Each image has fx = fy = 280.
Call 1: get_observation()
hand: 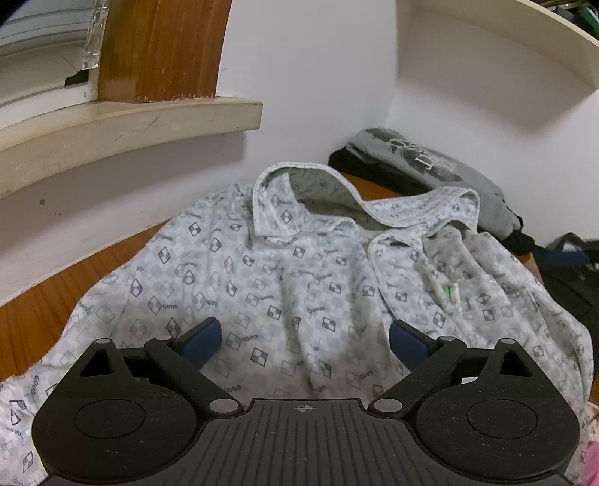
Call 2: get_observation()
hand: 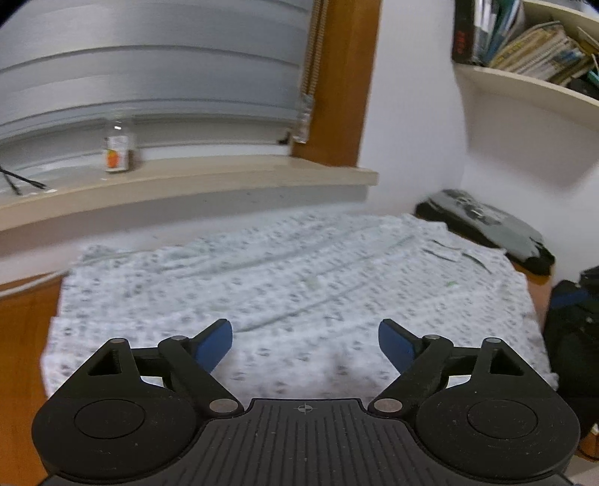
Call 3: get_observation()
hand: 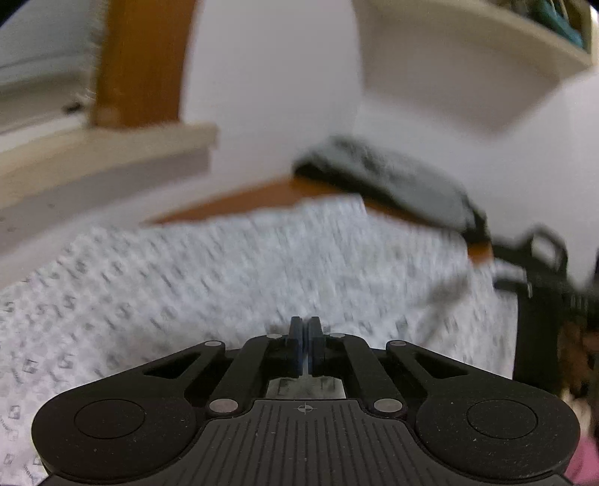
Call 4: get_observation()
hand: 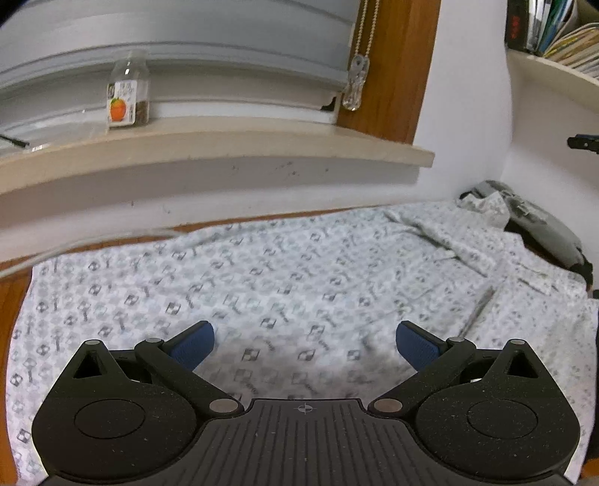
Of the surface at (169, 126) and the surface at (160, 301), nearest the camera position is the surface at (160, 301).
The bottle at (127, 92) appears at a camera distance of 20 cm.
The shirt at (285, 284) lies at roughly 22 cm from the camera.
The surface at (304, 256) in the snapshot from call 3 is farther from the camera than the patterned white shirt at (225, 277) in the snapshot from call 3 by 5 cm.
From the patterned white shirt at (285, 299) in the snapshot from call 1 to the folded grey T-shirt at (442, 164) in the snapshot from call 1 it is 50 cm.
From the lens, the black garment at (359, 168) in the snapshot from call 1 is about 49 cm away.
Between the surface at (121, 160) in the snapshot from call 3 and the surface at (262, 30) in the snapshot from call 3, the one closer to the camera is the surface at (121, 160) in the snapshot from call 3.
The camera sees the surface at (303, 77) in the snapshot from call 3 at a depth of 44 cm.
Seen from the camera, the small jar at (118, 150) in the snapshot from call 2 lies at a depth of 28 cm.
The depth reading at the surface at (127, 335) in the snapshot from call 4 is 15 cm.
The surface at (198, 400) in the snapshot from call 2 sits 6 cm from the camera.
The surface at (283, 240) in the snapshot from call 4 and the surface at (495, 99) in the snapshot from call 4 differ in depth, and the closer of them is the surface at (283, 240) in the snapshot from call 4.
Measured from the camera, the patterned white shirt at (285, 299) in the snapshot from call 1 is 18 cm away.
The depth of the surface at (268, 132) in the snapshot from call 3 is 43 cm.
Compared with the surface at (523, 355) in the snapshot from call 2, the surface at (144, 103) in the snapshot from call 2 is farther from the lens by 8 cm.
